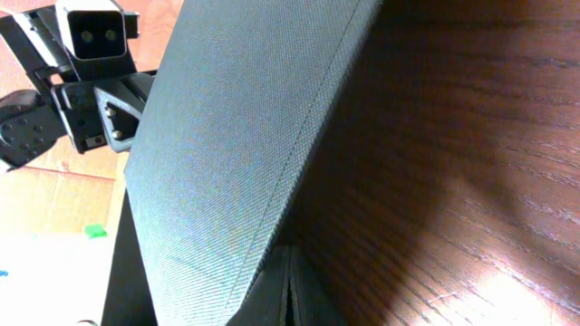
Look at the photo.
camera proximity the spot at [381, 21] vs the spot at [476, 85]: spot at [476, 85]
camera proximity the spot at [489, 151] vs the spot at [76, 52]: spot at [489, 151]
camera proximity the spot at [435, 179] vs the spot at [263, 225]: spot at [263, 225]
depth at the spot at [495, 150] (m): 0.101
true distance the spot at [489, 151] to the spot at [76, 52] (m): 0.297
estimated 3D distance, the spot at [495, 150] to the spot at [263, 225] (m): 0.083
straight-line distance the spot at [476, 85] to the spot at [435, 179] (m): 0.038
